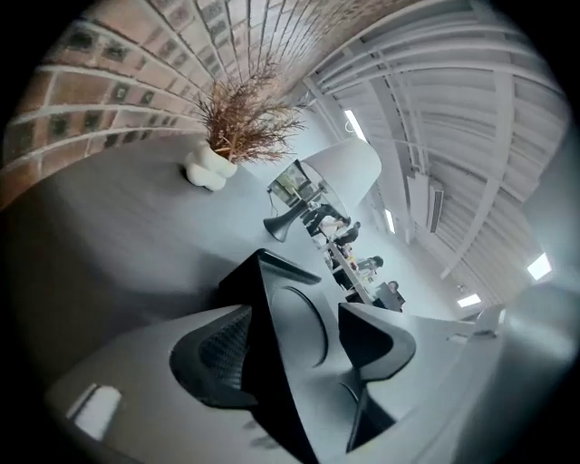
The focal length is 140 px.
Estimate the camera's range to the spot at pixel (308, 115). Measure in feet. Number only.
8.6

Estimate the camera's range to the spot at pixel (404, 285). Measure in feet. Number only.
10.4

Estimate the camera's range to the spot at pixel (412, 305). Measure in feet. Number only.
9.2

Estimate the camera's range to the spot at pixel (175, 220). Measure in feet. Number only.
0.5

